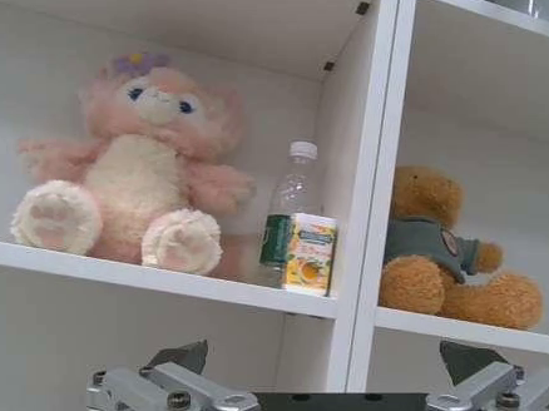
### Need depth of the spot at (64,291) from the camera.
That's 0.627 meters.

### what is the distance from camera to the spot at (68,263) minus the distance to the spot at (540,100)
-0.262 meters, approximately.

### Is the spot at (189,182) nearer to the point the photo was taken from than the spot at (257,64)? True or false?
true

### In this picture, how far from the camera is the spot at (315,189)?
Roughly 0.575 meters.

